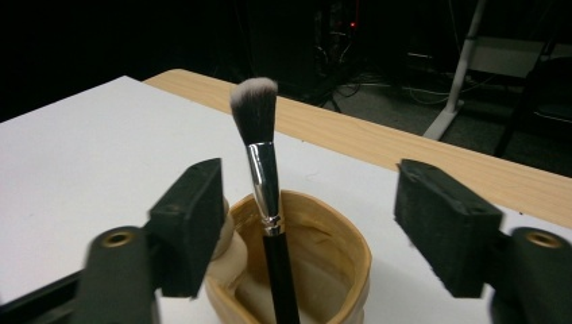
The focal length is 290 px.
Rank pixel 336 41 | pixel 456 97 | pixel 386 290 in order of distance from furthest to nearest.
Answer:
pixel 336 41
pixel 456 97
pixel 386 290

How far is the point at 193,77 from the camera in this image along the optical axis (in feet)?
1.802

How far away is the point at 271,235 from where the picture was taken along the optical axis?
0.462 ft

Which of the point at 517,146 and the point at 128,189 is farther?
the point at 517,146

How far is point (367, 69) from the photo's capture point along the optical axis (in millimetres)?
1948

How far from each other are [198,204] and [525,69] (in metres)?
1.579

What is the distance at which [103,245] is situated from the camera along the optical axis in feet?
0.199

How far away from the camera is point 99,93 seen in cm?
48.0

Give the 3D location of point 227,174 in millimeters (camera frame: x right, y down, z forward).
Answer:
(-58, 13, 293)

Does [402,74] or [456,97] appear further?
[402,74]

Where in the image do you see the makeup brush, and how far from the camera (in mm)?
[262,177], 141 mm

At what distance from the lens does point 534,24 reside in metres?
1.292

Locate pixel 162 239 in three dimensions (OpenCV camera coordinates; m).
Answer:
(-0.028, 0.018, 0.067)

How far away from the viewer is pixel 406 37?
172.8cm

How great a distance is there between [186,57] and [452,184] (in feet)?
4.489

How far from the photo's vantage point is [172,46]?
1.192 meters

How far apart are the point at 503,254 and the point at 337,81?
1.853 m

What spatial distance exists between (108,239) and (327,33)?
1764 millimetres

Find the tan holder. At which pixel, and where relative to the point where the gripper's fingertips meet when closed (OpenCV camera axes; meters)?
(337, 249), offset (0.019, 0.040, 0.042)
